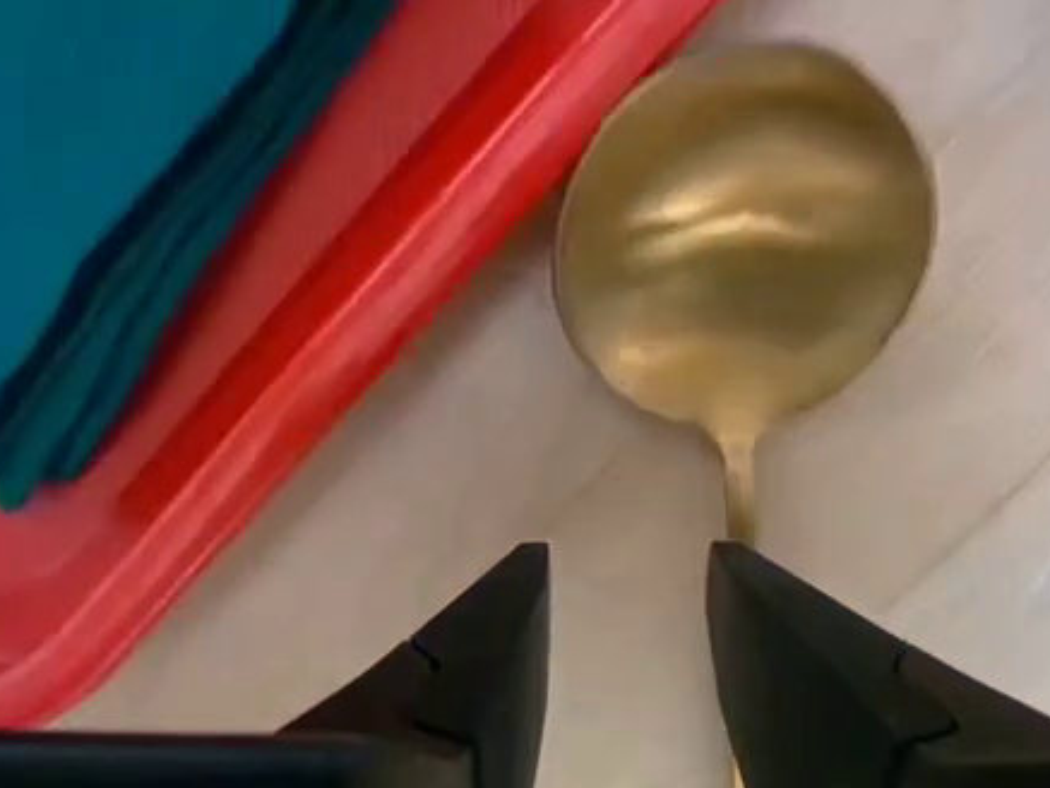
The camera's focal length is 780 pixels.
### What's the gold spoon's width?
about 4.8 cm

